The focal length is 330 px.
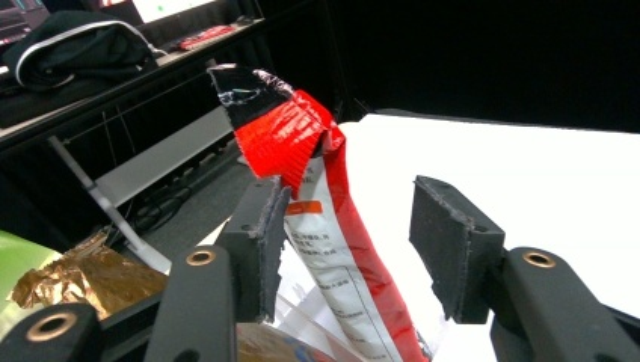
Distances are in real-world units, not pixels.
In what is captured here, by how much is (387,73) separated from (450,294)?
4.973 ft

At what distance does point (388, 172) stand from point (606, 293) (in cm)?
23.5

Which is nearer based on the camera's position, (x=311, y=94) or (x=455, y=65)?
(x=455, y=65)

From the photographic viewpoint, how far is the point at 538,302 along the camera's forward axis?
5.6 cm

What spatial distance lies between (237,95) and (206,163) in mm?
2090

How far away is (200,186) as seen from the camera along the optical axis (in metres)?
1.889

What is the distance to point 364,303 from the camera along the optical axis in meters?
0.148

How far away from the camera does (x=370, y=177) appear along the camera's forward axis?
0.417 meters

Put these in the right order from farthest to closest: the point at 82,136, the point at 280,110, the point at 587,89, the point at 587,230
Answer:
the point at 82,136, the point at 587,89, the point at 587,230, the point at 280,110

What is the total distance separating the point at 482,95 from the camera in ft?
4.176

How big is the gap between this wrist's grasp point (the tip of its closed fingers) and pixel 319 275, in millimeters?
39

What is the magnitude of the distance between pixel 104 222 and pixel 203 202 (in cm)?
51.6

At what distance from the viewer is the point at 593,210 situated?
0.952 feet

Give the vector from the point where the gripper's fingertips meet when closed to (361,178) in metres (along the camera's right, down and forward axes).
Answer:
(0.043, -0.011, 0.306)

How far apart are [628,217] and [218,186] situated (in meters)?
1.772

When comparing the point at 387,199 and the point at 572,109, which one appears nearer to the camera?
the point at 387,199

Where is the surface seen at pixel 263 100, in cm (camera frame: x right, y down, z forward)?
(-2.2, -3.1, 12.5)

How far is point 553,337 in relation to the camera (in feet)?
0.162

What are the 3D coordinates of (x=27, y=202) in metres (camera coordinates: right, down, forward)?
(-0.907, 0.067, 1.010)

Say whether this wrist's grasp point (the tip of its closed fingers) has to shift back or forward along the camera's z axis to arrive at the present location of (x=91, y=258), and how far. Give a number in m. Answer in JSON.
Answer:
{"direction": "forward", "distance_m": 0.051}

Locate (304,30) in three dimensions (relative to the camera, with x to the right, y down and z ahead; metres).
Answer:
(-0.067, -0.641, 1.392)

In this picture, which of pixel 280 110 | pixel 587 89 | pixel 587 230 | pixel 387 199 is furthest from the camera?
pixel 587 89

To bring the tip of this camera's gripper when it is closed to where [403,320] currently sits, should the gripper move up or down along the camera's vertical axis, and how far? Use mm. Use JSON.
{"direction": "down", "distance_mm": 61}

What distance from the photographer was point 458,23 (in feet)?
3.820

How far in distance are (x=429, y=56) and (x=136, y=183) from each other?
1.390 m

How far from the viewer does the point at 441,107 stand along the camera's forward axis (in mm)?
1415

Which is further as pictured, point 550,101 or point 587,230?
point 550,101
